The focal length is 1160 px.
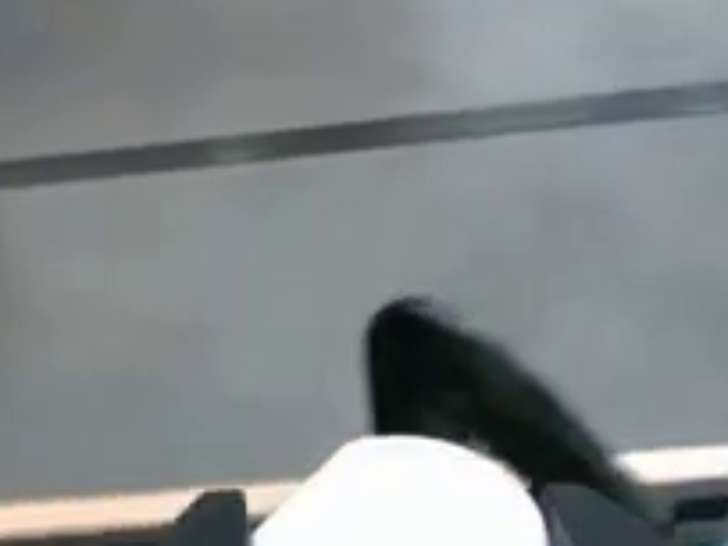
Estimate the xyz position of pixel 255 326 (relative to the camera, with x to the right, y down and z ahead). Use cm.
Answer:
(-14.8, 7.3, 155.0)

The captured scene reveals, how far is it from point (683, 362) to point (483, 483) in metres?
1.389

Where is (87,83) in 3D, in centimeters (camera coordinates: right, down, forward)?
(-48.4, -32.8, 201.1)

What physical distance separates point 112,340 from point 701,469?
4.390 ft

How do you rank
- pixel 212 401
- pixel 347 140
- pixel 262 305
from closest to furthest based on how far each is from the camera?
pixel 212 401
pixel 262 305
pixel 347 140

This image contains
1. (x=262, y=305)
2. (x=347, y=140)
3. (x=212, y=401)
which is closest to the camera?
(x=212, y=401)

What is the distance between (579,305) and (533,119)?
41.0cm

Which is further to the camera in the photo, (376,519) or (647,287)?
(647,287)

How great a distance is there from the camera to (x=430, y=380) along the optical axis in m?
0.305

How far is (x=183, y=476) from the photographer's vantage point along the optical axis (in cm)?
138.0

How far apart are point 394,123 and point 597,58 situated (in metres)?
0.358

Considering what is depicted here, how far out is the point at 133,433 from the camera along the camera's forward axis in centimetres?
143.4

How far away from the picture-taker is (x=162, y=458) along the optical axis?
1.402 metres

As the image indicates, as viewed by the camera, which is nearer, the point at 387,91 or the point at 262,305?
the point at 262,305

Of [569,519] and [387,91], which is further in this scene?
[387,91]

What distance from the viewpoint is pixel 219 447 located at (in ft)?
4.616

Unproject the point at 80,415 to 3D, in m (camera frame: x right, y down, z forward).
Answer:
(-0.366, 0.185, 1.467)

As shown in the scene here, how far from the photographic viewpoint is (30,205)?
1.787 metres

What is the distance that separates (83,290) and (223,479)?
41.6 cm

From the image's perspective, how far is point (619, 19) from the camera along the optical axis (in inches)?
78.71

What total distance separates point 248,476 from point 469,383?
3.655ft

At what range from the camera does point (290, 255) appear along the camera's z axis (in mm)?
1649

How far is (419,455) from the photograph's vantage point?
10.7 centimetres
